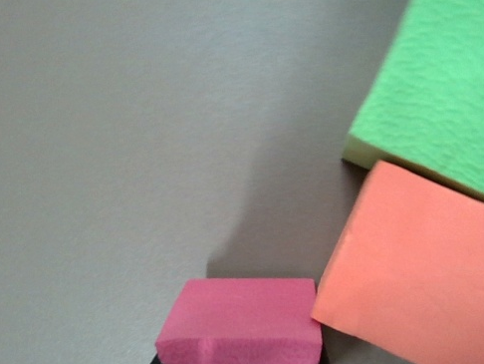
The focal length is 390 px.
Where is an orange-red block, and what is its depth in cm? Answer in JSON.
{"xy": [434, 272], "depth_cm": 12.6}
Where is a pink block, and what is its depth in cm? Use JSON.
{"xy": [239, 342], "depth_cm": 12.6}
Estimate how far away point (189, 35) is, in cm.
18.4
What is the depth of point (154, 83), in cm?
18.8
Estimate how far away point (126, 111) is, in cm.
19.1
